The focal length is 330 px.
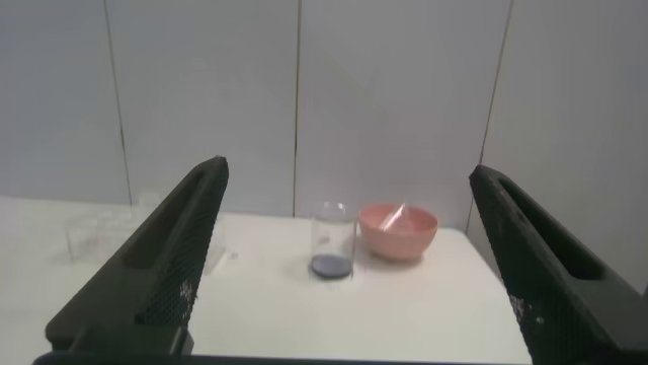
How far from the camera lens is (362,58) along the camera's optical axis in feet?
2.159

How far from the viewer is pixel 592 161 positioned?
0.682 metres

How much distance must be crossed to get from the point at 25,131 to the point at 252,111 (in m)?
0.542

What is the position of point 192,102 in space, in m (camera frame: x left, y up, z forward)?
(0.279, 0.180, 0.709)

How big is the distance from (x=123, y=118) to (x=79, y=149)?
142 mm

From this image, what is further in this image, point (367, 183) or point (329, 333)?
point (367, 183)

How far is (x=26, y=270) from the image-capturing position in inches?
20.78

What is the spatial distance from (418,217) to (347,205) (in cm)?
16.8

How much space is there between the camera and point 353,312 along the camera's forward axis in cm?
46.5

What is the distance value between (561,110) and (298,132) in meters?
0.540

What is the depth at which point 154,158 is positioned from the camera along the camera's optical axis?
0.755 m

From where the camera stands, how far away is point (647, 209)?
0.703 m

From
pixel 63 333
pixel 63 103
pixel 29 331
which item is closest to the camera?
pixel 63 333

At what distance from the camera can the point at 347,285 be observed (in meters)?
0.526

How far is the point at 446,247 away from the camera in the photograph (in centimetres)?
66.0

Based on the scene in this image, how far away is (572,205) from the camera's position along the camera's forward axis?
2.334 feet

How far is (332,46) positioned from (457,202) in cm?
43.2

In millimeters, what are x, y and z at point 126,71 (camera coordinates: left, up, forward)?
(418, 245, 697)

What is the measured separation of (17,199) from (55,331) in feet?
3.376

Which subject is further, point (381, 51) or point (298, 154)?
point (298, 154)

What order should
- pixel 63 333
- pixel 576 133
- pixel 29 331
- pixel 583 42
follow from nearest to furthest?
pixel 63 333, pixel 29 331, pixel 583 42, pixel 576 133

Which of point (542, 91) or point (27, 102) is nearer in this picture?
point (542, 91)

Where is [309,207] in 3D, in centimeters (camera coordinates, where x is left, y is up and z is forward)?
(2.9, -4.9, 76.6)
